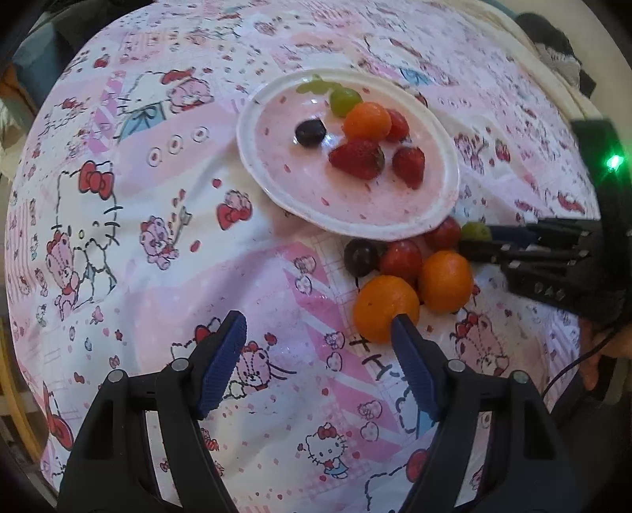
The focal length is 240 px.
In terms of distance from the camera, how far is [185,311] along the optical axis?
0.127 meters

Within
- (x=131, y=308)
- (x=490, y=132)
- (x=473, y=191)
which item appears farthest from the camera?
(x=490, y=132)

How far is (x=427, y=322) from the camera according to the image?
0.514 ft

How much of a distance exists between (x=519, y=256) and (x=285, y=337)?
6.28 inches

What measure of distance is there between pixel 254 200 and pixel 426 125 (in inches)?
7.45

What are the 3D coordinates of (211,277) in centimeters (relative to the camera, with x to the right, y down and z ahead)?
(-6.4, 1.5, 13.7)

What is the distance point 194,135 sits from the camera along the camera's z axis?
16.5 centimetres

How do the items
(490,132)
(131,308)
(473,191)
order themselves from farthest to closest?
1. (490,132)
2. (473,191)
3. (131,308)

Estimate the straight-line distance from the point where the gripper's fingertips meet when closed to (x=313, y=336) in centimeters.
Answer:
2.4

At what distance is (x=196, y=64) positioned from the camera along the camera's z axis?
0.194 m

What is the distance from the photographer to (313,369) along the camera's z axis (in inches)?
5.49

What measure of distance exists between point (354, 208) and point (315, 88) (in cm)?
13.8

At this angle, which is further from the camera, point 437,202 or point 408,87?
point 408,87

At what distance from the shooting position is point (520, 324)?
0.499ft

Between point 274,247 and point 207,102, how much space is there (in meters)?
0.149

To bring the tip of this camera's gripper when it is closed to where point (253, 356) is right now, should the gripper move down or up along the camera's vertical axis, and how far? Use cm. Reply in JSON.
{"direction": "down", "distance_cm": 2.8}

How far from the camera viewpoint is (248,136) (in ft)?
0.547

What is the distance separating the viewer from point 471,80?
254 millimetres

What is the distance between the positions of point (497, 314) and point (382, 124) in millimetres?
186

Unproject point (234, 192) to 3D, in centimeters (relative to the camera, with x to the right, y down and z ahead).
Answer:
(-6.0, -4.3, 16.3)

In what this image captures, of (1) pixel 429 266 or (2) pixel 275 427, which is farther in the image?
(1) pixel 429 266

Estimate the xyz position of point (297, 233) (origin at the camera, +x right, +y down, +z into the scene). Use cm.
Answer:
(-1.4, -1.4, 16.8)

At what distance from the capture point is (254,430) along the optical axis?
4.63 inches

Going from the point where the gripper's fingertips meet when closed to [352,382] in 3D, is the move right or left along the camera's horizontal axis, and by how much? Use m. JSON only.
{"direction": "right", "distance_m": 0.022}

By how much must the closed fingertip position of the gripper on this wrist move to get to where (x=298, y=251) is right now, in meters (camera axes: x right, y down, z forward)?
(-0.012, -0.036, 0.035)

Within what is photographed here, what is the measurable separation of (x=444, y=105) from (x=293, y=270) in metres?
0.261

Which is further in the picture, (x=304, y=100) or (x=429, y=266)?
(x=304, y=100)
